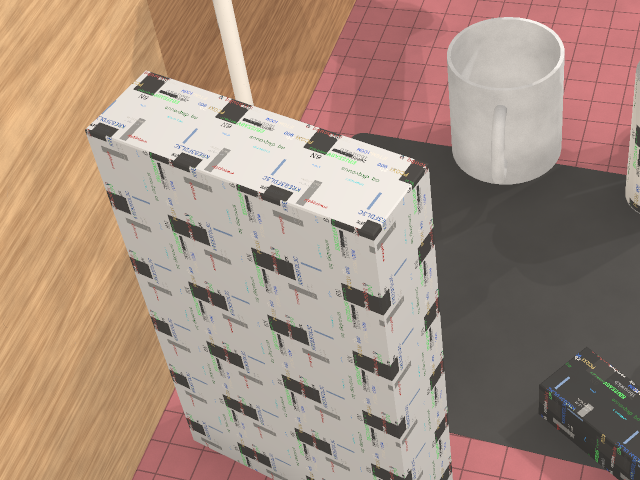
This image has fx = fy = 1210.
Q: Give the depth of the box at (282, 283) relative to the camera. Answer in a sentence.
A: It's 64.0 cm away.
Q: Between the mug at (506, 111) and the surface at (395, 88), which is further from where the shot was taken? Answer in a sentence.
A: That's the surface at (395, 88).
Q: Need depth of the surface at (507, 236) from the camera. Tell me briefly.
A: Roughly 95.4 cm from the viewpoint.
